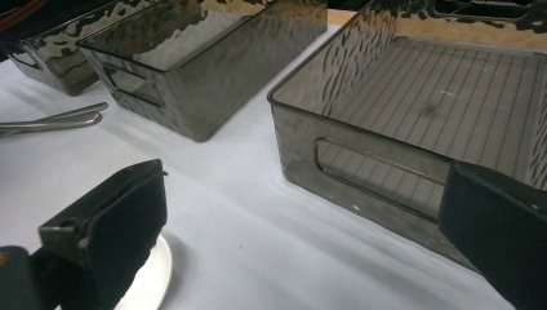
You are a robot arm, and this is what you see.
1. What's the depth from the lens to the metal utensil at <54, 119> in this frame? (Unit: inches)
approximately 12.5in
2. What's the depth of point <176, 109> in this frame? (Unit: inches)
approximately 9.5in
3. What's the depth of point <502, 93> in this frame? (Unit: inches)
approximately 9.9in
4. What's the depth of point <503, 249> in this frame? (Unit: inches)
approximately 2.6in
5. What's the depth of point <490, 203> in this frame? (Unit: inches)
approximately 2.7in
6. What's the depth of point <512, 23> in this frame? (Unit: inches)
approximately 10.9in
